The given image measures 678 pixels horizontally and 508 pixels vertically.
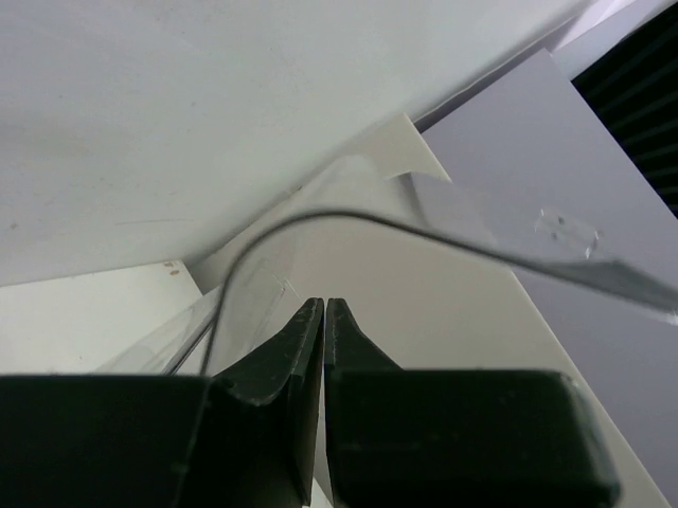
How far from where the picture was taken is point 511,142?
0.871 meters

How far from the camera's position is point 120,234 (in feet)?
1.853

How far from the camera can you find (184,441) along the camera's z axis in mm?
31

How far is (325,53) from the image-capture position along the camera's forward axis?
0.451 m

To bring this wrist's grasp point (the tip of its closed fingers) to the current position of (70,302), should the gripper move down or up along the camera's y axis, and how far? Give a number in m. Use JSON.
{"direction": "down", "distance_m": 0.042}

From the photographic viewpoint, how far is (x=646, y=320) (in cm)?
83.6

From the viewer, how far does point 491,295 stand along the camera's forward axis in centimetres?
80.5

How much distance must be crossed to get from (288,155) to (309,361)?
24.45 inches

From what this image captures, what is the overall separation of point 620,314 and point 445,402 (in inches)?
39.24

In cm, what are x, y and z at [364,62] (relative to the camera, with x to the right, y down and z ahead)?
(3.0, -25.2, 52.8)

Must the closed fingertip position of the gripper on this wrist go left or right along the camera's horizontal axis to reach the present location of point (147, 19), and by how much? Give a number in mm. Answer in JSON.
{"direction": "left", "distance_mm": 125}

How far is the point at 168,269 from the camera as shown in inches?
31.82

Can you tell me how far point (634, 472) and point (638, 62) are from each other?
2.072 m

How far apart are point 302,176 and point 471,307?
0.425m

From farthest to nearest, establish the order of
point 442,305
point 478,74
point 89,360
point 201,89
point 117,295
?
point 478,74 > point 442,305 > point 117,295 > point 89,360 > point 201,89

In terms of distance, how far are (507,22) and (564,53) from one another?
14.96 inches

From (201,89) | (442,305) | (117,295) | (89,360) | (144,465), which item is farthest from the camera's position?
(442,305)

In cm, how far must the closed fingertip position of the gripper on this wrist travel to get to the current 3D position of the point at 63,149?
31.8

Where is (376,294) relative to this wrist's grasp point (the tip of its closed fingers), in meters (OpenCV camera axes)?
(0.077, 0.055, 0.697)

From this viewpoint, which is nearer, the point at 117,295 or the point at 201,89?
the point at 201,89

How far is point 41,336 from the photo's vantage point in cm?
49.7

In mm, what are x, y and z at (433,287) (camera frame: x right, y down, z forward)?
(183, 55, 824)

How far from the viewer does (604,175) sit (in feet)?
2.747

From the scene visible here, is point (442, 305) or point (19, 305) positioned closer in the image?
point (19, 305)

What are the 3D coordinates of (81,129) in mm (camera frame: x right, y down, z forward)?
(-213, -106, 335)

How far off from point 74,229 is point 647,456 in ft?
3.644
